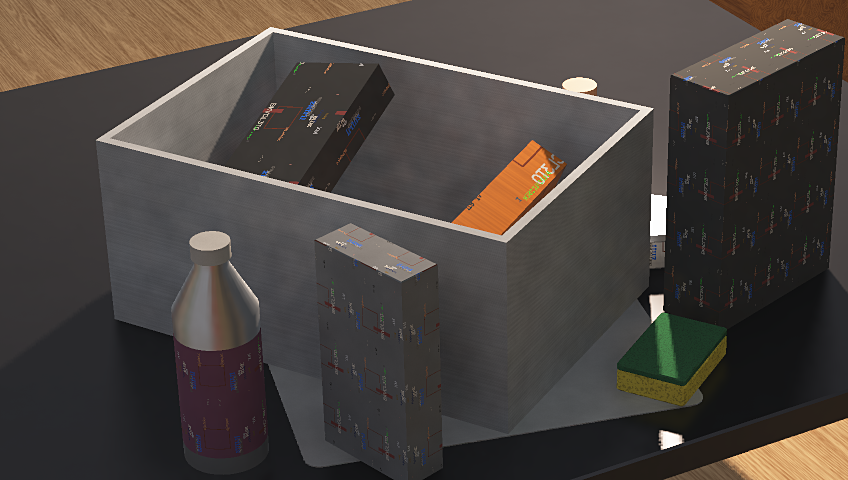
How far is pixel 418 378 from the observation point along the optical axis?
1644 mm

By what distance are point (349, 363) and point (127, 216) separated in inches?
10.99

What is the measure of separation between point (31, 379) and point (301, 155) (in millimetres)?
287

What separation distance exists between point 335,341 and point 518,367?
150 millimetres

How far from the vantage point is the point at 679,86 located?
179.3cm

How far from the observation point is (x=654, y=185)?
210.5cm

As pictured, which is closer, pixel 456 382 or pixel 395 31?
pixel 456 382

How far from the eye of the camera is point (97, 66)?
408.6 cm

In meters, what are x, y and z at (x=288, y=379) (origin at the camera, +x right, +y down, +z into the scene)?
(-0.110, 0.113, 1.819)

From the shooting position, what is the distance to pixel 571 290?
178.8 centimetres

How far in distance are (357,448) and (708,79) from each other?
40.7 centimetres

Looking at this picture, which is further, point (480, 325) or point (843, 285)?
point (843, 285)

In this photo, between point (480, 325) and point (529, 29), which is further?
point (529, 29)

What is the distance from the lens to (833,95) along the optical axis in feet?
6.131

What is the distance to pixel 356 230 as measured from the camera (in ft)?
5.458

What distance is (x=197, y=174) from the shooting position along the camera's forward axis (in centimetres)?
178.8

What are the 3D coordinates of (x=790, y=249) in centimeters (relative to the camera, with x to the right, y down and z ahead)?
(31.1, 0.8, 190.1)
